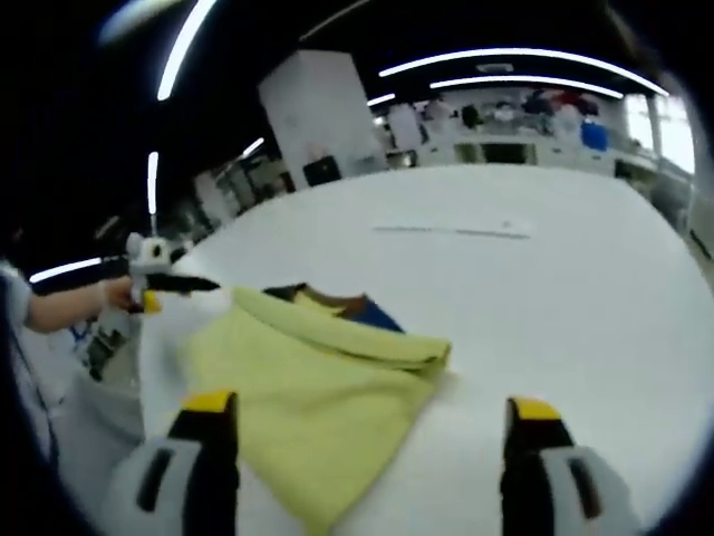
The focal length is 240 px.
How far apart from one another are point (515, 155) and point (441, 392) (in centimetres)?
330.0

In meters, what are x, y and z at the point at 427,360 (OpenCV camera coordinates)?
(0.047, 0.057, 0.175)

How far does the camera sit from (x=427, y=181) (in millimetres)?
681

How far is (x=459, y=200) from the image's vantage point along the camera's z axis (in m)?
0.48

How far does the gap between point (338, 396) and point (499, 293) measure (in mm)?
196

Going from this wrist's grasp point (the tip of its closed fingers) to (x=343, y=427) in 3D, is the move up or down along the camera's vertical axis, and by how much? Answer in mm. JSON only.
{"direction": "down", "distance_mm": 55}

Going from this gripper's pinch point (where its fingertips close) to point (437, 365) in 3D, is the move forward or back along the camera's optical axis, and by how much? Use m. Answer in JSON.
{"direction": "forward", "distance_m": 0.047}

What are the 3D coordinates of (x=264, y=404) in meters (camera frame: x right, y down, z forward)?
(-0.103, 0.117, 0.197)

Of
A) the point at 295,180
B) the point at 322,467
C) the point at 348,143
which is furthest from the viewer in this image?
the point at 295,180

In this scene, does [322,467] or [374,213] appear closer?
[322,467]

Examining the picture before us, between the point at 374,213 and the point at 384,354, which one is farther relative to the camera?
the point at 374,213

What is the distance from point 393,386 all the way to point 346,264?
241mm

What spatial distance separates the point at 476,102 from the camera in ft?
12.73

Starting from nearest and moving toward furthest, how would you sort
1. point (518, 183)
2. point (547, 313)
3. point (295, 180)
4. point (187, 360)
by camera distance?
point (547, 313) < point (187, 360) < point (518, 183) < point (295, 180)

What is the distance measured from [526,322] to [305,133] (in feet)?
10.37

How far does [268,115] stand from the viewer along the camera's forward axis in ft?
7.89

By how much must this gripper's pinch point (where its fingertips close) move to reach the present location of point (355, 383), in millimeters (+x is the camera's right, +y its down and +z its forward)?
(-23, 28, 66)

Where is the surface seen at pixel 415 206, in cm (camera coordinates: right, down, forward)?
(11.1, -19.2, 51.4)

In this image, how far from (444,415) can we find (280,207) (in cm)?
121.9

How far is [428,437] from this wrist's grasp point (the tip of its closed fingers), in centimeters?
6.2

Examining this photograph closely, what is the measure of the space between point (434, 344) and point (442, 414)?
57 mm

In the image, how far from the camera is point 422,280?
0.940ft

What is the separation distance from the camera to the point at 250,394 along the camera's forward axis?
211 mm

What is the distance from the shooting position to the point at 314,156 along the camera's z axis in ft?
8.22

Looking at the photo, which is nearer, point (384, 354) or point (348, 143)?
point (384, 354)

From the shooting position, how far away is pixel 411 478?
4.63 inches

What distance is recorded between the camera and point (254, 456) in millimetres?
151
